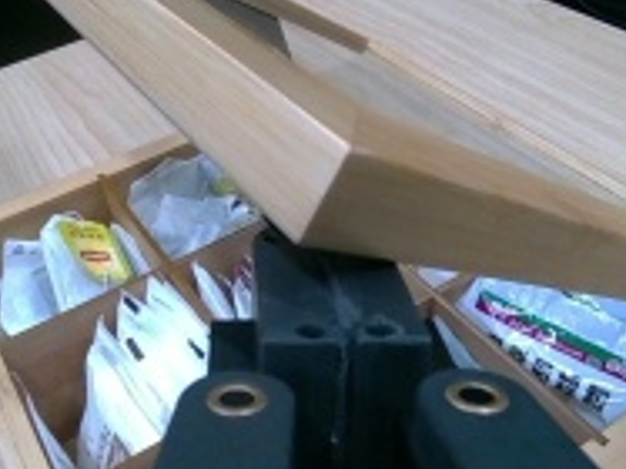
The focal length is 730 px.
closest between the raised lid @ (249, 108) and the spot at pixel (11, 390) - the raised lid @ (249, 108)
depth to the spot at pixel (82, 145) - 46 cm
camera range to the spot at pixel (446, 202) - 9 cm
